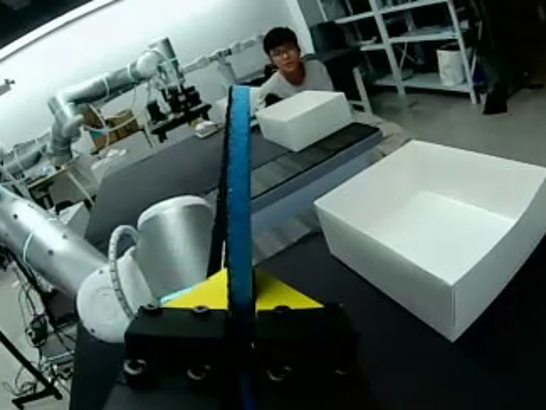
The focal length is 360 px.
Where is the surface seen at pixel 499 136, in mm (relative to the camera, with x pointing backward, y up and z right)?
(-2305, 439, 1774)

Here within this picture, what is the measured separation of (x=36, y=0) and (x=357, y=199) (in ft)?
15.716

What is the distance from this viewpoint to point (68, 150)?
133.8 centimetres

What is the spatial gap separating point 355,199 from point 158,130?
3125mm

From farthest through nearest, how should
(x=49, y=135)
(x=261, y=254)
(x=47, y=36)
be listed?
(x=47, y=36) → (x=49, y=135) → (x=261, y=254)

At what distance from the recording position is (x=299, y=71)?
1909 millimetres

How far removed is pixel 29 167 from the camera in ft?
4.669

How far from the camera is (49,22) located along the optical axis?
326.4 cm

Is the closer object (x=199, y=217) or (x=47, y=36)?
(x=199, y=217)

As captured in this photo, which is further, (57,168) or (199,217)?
(57,168)

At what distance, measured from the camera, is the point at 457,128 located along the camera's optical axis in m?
2.719

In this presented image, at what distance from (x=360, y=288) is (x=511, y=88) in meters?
3.255

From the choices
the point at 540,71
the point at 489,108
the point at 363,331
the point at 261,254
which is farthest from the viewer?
the point at 540,71

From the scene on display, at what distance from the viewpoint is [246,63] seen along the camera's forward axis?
4.119 metres

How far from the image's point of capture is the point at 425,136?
9.277ft

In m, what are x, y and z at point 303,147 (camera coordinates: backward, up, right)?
(-1.433, 0.235, 0.125)

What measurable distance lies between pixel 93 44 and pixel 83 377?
4.304m

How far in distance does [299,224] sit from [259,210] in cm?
31.5

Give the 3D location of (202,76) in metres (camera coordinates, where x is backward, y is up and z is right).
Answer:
(-3.927, 1.512, -0.832)

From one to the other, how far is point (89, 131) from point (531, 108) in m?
4.761

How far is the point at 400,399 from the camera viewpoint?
43.3 centimetres

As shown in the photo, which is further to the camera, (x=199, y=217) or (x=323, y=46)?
(x=323, y=46)

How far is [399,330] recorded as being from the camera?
543 mm
